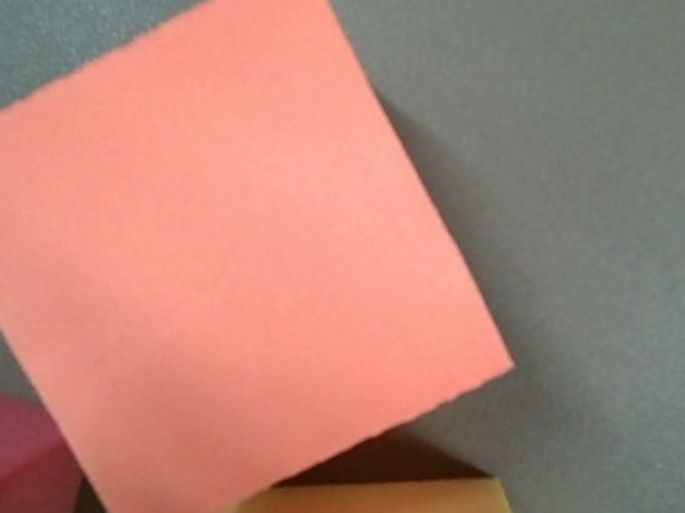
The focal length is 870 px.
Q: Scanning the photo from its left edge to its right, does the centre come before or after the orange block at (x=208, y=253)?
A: after
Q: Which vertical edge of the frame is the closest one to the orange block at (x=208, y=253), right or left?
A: left
